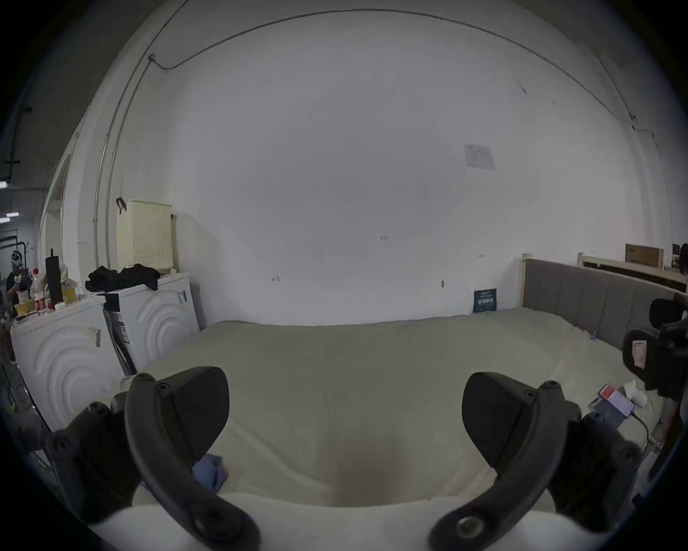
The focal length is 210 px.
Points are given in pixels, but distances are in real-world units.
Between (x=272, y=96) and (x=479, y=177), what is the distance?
1.428m

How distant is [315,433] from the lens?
397 millimetres

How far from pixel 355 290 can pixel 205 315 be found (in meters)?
1.092

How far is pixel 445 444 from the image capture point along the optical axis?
0.309 meters

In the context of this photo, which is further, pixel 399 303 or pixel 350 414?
pixel 399 303

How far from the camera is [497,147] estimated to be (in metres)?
0.980

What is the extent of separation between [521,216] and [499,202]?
0.224 metres

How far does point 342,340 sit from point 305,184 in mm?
849

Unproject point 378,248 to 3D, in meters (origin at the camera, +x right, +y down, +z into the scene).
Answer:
(0.190, -0.148, 1.152)

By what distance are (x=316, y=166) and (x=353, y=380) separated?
106.9cm

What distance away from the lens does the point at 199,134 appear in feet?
3.397

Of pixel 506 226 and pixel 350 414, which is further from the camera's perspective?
pixel 506 226

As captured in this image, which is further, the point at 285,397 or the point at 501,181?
the point at 501,181

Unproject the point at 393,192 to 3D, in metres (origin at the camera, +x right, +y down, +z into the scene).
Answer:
(0.273, -0.463, 1.089)

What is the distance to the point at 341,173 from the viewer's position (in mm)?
1081

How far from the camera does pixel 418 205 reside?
1095mm

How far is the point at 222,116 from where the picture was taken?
1010 millimetres

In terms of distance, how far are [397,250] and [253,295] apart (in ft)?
3.011

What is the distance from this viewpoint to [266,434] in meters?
0.390

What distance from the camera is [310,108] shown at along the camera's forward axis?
3.285ft

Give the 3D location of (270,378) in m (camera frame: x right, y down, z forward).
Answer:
(-0.247, 0.344, 0.621)
